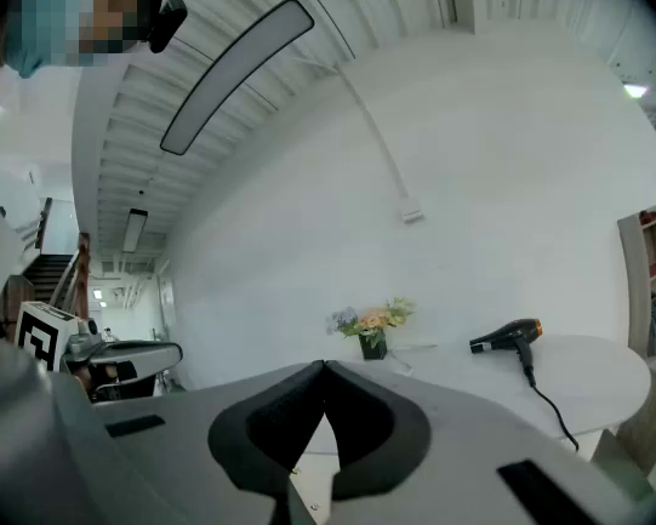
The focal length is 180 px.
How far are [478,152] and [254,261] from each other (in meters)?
1.456

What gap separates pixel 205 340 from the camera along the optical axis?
1642 mm

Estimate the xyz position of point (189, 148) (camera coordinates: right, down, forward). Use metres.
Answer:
(-1.328, -1.122, 1.356)

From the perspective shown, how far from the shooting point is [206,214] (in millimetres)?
1708

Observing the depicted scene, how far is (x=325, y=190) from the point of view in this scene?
3.289 feet

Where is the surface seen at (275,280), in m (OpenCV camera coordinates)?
(-0.337, 0.117, 1.149)

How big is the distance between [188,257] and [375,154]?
88.85 inches

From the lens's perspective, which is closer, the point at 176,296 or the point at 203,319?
the point at 203,319

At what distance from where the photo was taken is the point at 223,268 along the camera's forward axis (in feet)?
4.810

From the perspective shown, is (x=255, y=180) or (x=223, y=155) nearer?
(x=255, y=180)

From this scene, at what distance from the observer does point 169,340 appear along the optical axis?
2.349 meters

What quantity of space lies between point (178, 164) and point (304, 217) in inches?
65.30

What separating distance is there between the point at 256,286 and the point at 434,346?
1135 mm

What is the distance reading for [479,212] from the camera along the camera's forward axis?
630mm

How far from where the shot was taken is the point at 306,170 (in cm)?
108.0

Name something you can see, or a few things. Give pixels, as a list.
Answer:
- hair dryer (506, 337)

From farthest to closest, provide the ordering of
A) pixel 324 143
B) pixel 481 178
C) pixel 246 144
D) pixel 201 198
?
pixel 201 198, pixel 246 144, pixel 324 143, pixel 481 178

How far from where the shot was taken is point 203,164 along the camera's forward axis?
63.52 inches
